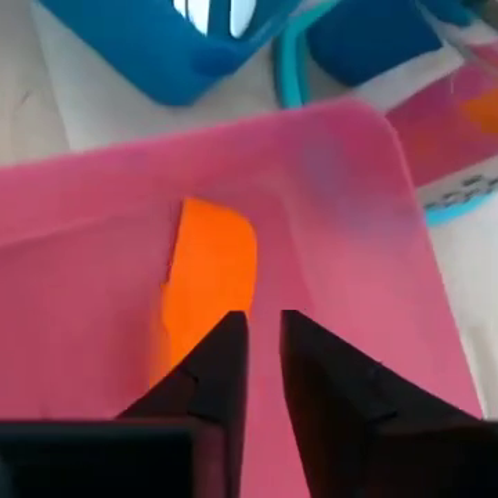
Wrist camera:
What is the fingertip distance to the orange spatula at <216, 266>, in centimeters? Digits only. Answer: 8.1
